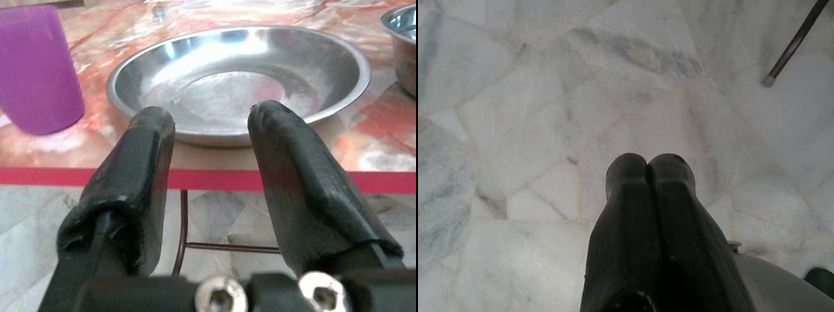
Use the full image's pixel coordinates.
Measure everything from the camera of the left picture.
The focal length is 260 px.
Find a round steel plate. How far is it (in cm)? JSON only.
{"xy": [240, 78], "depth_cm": 24.9}
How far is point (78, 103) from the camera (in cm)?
22.5
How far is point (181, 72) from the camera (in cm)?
26.0
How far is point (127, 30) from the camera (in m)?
0.440
